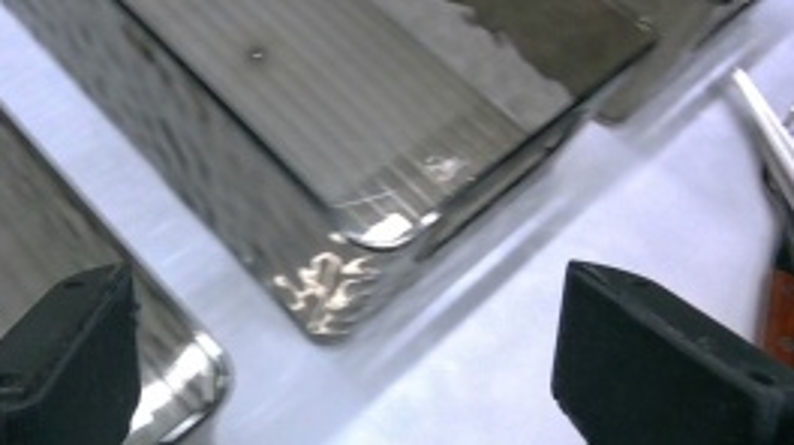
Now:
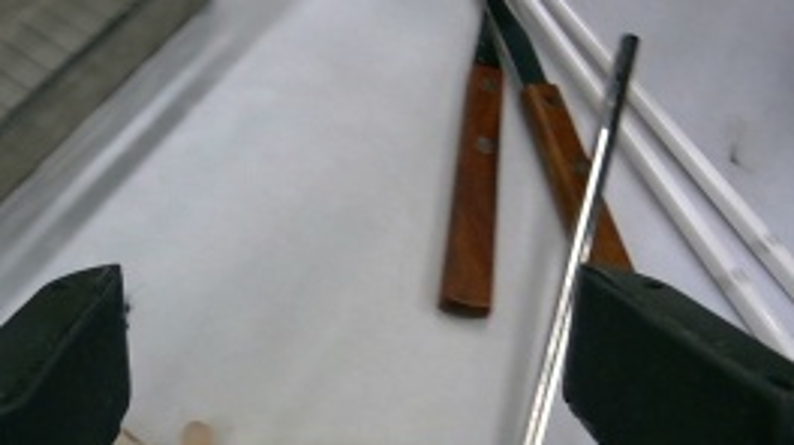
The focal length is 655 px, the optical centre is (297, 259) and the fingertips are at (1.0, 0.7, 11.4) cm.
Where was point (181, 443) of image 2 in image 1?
out of view
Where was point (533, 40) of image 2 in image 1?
out of view
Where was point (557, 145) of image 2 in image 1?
out of view
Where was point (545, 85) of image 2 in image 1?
out of view
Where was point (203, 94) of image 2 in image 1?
[543, 244]
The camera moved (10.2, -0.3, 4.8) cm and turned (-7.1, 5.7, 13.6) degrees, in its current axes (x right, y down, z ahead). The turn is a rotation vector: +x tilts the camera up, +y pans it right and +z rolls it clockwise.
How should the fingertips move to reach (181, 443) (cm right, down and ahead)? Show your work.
Same point in image 1: out of view, so can't triangulate
Depth ≈ 18.2 cm
Right of the camera = (x − centre x) × depth ÷ focal length = (181 − 297) × 18.2 ÷ 655 = -3.2 cm
Down from the camera = (y − centre y) × depth ÷ focal length = (443 − 259) × 18.2 ÷ 655 = 5.1 cm
From the fingertips = (right, down, depth) − fingertips = (-3.2, 5.1, 18.2) − (1.0, 0.7, 11.4) = (-4.2, 4.4, 6.8) cm
Between the fingers? no
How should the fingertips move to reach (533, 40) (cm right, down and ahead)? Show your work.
Same point in image 1: out of view, so can't triangulate
Depth ≈ 26.0 cm
Right of the camera ≈ 9.5 cm
Down from the camera ≈ -8.8 cm
From the fingertips = (right, down, depth) − fingertips = (9.5, -8.8, 26.0) − (1.0, 0.7, 11.4) = (8.5, -9.5, 14.6) cm
Between the fingers? no
